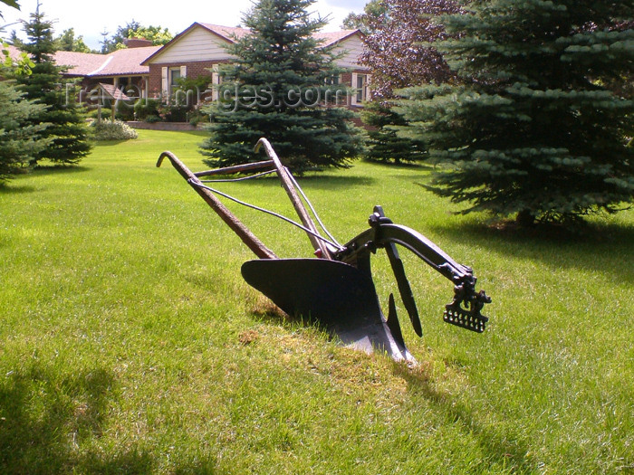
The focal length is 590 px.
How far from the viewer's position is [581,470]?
241cm

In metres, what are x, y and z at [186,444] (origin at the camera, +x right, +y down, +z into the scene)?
(-0.55, 0.86, 2.46)

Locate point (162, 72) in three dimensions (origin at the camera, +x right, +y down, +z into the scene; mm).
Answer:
(-8902, -9503, 34000)

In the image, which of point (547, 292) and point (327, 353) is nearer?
point (327, 353)

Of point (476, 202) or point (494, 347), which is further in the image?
point (476, 202)

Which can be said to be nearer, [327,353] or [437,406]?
[437,406]

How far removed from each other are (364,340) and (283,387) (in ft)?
2.29

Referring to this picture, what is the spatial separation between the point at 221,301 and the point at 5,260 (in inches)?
81.2

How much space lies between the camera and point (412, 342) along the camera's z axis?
3.66m

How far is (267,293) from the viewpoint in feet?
12.6

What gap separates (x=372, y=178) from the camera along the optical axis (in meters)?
13.8

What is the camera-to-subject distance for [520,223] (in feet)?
25.7

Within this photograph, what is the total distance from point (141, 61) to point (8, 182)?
30.6m

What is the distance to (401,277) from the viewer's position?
294 centimetres

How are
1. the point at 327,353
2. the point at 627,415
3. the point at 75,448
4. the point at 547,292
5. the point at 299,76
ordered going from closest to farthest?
the point at 75,448 → the point at 627,415 → the point at 327,353 → the point at 547,292 → the point at 299,76

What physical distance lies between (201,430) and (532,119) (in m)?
5.80

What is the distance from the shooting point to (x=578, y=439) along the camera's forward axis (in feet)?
8.54

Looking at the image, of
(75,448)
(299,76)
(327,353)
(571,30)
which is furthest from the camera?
(299,76)

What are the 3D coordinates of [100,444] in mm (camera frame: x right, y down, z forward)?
(-880, 845, 2402)

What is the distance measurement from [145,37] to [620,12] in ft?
225

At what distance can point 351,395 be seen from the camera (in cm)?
297

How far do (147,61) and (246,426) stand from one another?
34.8 m

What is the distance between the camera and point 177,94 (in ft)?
105
